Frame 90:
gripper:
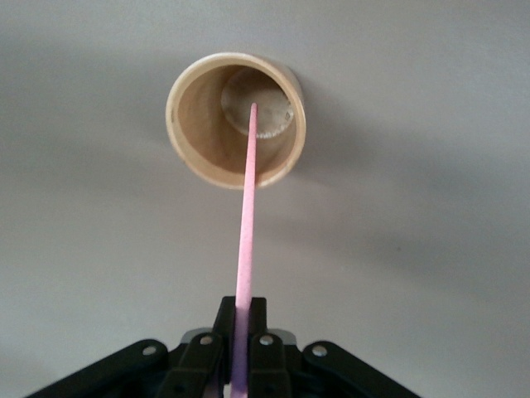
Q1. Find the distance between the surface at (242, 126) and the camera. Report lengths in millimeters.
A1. 306 mm

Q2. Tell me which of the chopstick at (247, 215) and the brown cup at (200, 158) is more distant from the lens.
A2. The brown cup

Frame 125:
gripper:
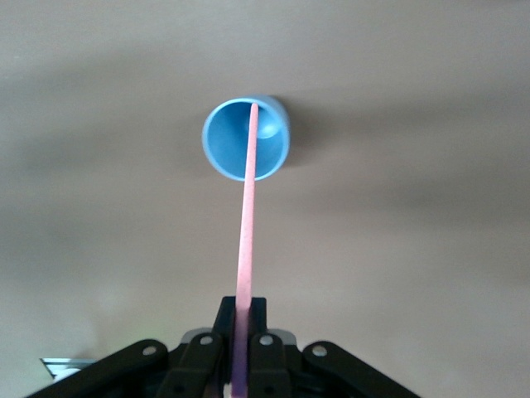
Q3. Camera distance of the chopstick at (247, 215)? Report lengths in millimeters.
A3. 179 mm

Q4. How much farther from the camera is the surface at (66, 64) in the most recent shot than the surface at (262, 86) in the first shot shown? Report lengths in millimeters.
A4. 100 mm

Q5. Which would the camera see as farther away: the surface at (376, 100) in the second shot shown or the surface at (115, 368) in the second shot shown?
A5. The surface at (376, 100) in the second shot shown

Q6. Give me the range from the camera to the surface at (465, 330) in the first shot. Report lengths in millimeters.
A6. 380 mm

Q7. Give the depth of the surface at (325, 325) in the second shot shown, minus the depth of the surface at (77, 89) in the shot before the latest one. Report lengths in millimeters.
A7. 203 mm

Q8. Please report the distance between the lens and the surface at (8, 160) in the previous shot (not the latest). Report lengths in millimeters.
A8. 353 mm

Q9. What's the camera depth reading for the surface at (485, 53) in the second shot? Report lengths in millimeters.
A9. 326 mm

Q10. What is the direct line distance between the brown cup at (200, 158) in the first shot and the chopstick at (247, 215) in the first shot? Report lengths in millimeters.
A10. 59 mm

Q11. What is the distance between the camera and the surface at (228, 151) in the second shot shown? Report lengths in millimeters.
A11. 330 mm

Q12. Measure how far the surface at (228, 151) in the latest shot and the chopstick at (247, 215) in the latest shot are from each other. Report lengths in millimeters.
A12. 165 mm

